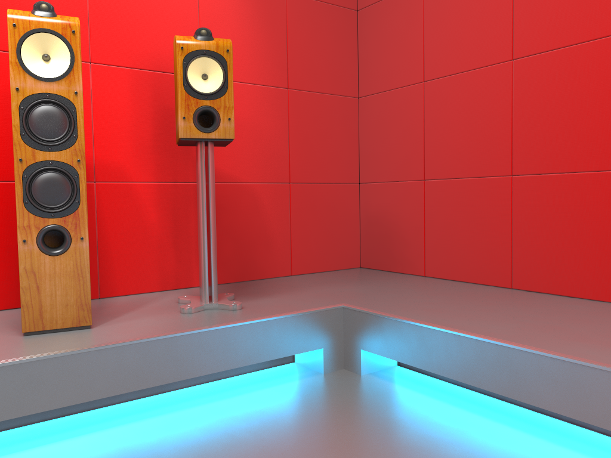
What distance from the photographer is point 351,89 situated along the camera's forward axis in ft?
10.1

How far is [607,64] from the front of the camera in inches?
78.0

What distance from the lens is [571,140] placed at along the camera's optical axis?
2.10 m

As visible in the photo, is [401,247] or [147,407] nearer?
[147,407]

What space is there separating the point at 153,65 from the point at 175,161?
1.44 feet

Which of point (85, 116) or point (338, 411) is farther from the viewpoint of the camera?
point (85, 116)

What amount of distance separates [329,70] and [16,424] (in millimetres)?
2251

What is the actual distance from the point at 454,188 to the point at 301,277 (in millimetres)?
909

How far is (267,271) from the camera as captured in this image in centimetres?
277

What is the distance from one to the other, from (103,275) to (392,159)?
1.59 m

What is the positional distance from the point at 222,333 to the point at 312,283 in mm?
909

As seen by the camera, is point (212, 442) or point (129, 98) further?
point (129, 98)

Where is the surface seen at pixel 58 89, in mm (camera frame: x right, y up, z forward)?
(-776, 440, 1664)

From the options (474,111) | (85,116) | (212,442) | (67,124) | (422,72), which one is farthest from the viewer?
(422,72)

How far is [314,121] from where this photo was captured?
292cm

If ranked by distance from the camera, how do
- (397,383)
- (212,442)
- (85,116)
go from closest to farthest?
(212,442) → (397,383) → (85,116)

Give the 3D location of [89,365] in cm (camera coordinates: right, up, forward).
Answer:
(-61, -39, 150)

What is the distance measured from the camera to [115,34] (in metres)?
2.28

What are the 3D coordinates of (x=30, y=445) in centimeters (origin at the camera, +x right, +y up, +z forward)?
(-75, -60, 145)

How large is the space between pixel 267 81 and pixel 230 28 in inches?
12.5

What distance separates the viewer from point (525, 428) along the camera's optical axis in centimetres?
151

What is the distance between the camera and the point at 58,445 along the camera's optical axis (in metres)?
1.45

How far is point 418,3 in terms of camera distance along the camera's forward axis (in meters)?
2.70
